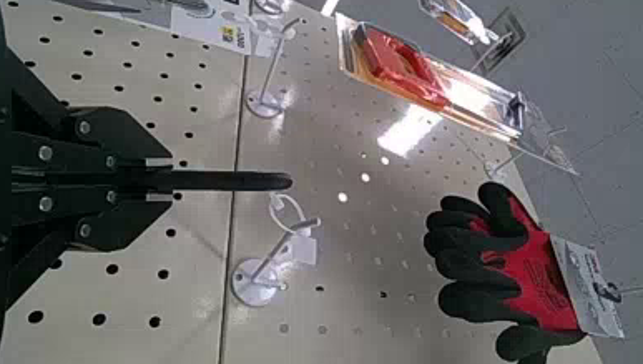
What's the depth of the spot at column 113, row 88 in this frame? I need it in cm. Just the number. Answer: 27.7
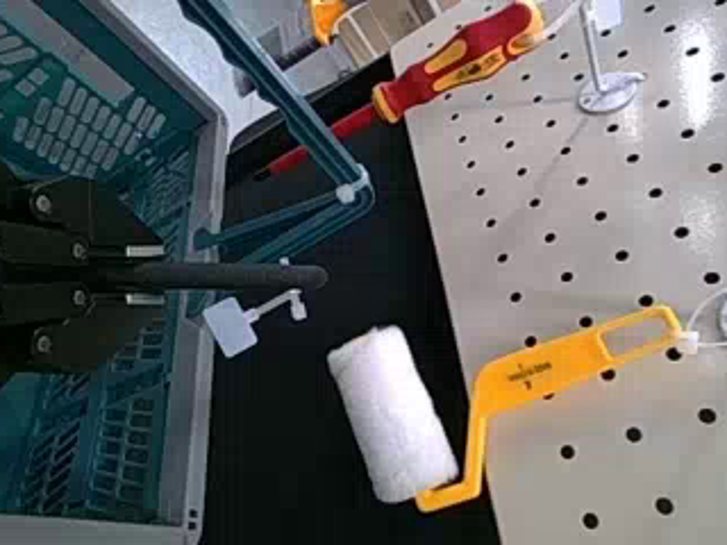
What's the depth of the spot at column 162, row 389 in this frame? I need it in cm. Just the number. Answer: 25.6
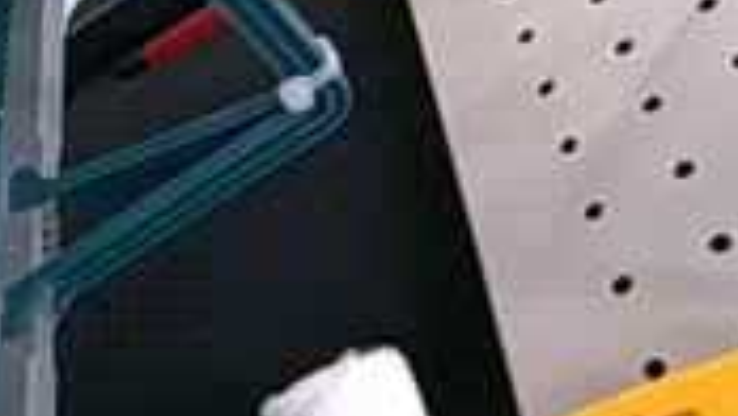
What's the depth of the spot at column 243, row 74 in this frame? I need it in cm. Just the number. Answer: 45.8
